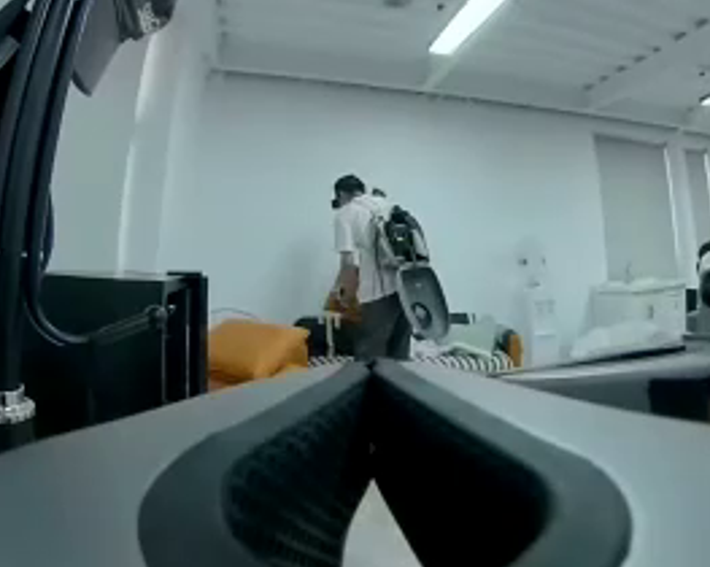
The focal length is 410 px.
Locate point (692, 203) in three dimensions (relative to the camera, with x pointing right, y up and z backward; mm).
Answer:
(4186, 759, -4121)

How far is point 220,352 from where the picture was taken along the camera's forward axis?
5.771 ft

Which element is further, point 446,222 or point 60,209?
point 446,222

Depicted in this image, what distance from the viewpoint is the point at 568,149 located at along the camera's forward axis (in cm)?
385.1

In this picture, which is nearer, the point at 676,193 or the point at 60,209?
the point at 60,209

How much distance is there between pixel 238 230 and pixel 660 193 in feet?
15.375

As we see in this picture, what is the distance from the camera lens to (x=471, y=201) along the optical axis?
11.814 feet

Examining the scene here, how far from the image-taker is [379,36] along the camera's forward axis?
9.285 ft

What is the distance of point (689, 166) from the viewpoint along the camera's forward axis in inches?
162.94

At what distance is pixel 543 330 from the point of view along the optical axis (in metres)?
3.522

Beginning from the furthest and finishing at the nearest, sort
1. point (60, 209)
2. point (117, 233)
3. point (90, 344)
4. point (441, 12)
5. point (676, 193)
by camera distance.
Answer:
1. point (676, 193)
2. point (441, 12)
3. point (117, 233)
4. point (60, 209)
5. point (90, 344)

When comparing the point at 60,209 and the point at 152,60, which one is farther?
the point at 152,60

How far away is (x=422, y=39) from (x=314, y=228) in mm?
1810

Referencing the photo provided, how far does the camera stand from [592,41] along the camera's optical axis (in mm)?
2692

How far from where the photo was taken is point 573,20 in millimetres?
2422

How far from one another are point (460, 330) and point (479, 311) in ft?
1.305

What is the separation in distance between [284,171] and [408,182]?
1091mm

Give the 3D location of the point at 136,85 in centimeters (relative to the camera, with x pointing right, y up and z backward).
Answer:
(-127.0, 106.9, -196.9)

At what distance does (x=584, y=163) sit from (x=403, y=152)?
2097 millimetres

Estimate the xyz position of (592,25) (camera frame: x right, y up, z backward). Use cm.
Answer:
(189.4, 192.2, -245.6)

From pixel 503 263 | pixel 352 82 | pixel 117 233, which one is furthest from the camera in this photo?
pixel 503 263

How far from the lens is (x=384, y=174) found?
3433 millimetres

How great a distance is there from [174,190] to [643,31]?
3.791 meters
